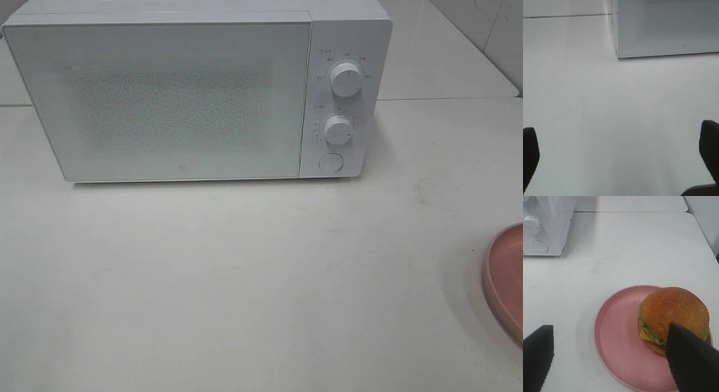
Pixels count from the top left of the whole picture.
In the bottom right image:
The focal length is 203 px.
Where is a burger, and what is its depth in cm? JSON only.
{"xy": [673, 316], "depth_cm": 29.8}
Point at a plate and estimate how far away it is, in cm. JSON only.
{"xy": [618, 335], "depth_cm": 37.9}
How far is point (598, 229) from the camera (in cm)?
62.3
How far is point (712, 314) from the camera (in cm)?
42.2
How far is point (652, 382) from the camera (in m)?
0.327
